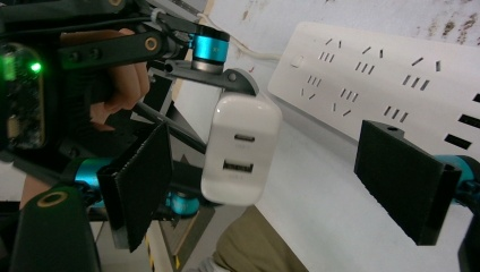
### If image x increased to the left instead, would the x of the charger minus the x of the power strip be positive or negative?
Positive

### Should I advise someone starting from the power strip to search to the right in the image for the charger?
No

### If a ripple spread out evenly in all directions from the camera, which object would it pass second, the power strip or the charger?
The power strip

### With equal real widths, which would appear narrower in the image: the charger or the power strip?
The power strip

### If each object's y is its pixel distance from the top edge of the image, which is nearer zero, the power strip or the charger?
The power strip

